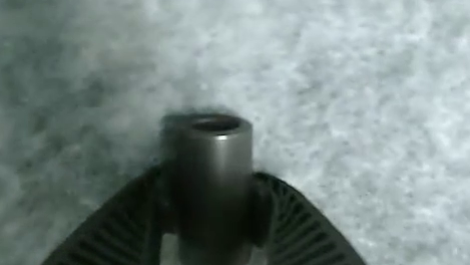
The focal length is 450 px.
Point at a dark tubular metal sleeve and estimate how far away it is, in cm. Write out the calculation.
Pixel: (211, 161)
Opposite edges: (172, 194), (250, 194)
Span in the image = 250 - 172 = 78 px
True span ~ 2.0 cm
Distance from the camera = focal length * true span / span in the image = 450 * 2.0 / 78 = 11.5 cm
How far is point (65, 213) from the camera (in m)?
0.131
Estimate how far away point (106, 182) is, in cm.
13.1
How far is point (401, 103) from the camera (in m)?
0.125
